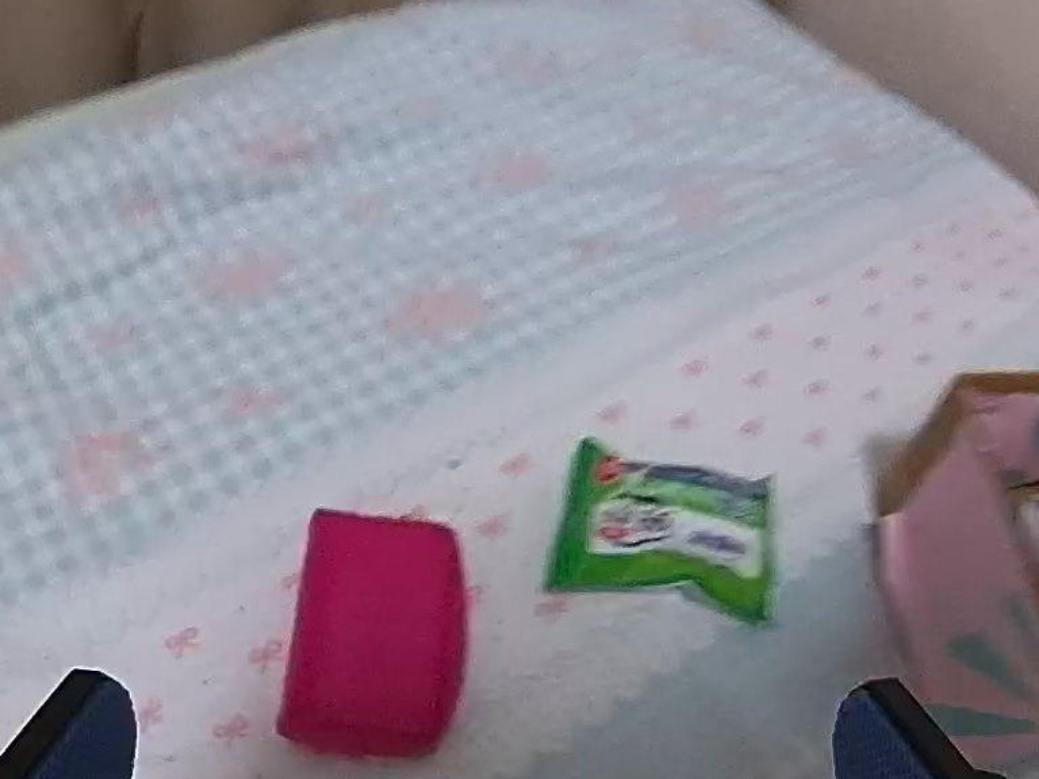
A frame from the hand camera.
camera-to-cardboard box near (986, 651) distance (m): 0.310
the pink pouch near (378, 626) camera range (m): 0.318
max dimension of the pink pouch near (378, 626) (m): 0.098
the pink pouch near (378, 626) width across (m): 0.068
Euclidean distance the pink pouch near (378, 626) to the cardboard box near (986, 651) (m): 0.263
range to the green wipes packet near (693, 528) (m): 0.347
